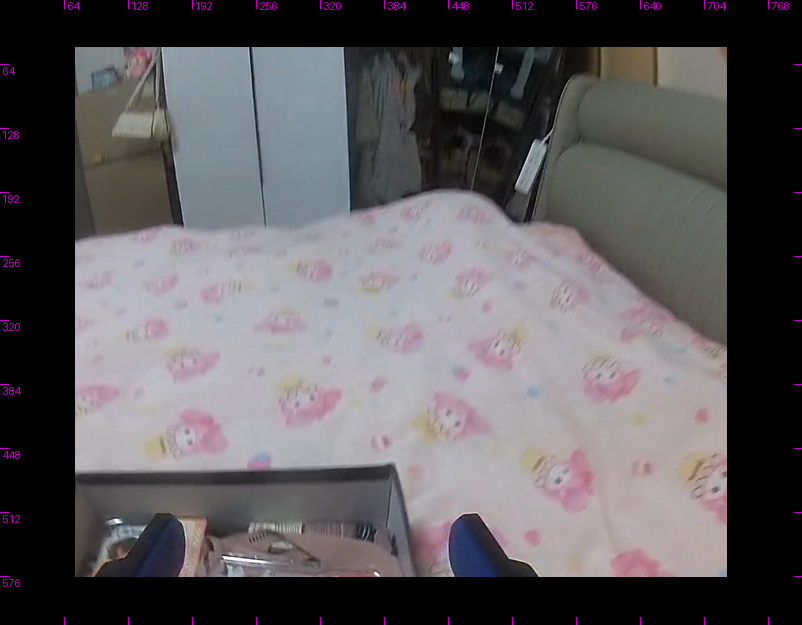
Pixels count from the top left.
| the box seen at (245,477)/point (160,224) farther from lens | Point (160,224). |
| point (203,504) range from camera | 31.4 cm. |
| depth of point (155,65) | 148.8 cm. |
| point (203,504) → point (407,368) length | 35.3 cm. |
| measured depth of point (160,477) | 29.8 cm. |
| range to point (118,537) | 28.6 cm. |
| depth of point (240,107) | 161.6 cm. |
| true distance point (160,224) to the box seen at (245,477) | 188.7 cm. |
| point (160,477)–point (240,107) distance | 174.5 cm. |
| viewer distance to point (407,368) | 60.6 cm. |
